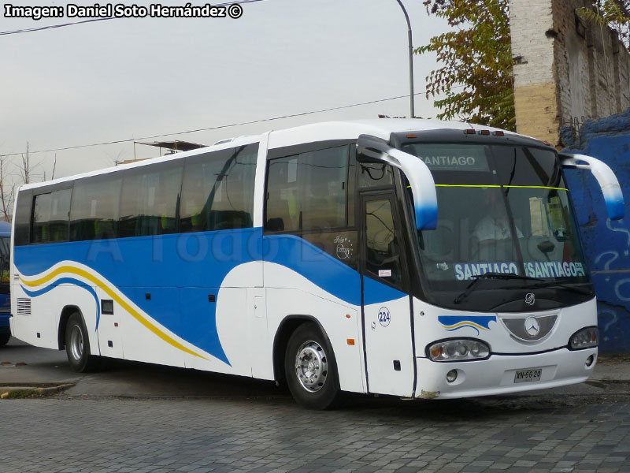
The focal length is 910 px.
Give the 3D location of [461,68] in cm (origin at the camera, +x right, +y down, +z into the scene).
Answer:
(398, -456, 2470)

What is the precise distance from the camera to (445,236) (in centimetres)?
872

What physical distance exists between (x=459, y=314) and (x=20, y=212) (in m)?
10.7

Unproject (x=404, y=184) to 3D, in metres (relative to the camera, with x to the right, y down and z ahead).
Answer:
(0.87, -0.51, 8.79)

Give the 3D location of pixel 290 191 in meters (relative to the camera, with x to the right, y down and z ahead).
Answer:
(-0.28, -0.51, 10.26)

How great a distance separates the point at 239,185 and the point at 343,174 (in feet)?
6.57

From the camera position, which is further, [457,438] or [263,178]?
[263,178]

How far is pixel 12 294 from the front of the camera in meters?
16.9

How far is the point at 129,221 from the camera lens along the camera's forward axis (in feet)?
43.8

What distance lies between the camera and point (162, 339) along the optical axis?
12617 mm

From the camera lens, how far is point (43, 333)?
15.9 metres

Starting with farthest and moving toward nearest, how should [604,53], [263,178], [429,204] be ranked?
1. [604,53]
2. [263,178]
3. [429,204]

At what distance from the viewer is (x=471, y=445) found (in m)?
7.50

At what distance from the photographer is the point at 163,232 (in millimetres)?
12523

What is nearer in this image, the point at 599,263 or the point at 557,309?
the point at 557,309

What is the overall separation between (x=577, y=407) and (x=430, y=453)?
284 cm

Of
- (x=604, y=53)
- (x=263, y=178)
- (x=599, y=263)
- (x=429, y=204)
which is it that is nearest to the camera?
(x=429, y=204)

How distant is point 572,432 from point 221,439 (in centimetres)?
314

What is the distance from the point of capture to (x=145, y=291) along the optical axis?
13.0m

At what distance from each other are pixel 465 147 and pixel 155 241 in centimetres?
521

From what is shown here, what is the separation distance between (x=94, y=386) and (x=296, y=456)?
660 cm

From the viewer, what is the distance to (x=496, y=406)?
387 inches

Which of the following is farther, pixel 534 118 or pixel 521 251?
pixel 534 118
